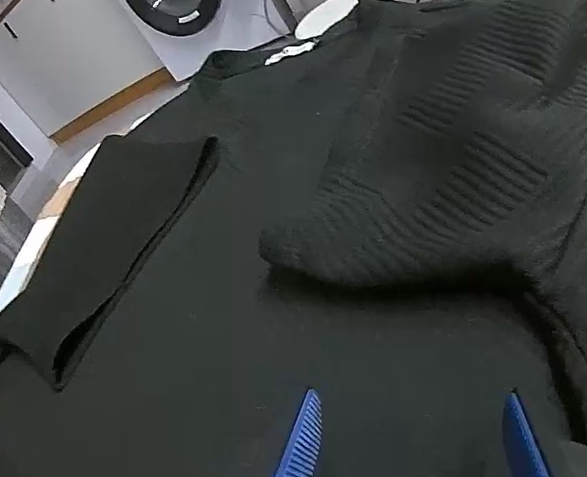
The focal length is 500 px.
From the camera's viewpoint, the farther of the spot at pixel column 199, row 168 and the spot at pixel column 129, row 475 is the spot at pixel column 199, row 168.
Relative to the camera, the spot at pixel column 157, row 65 sits at a depth of 229.7 centimeters.
The spot at pixel column 129, row 475 and the spot at pixel column 199, row 168 are 24.2 centimeters apart.
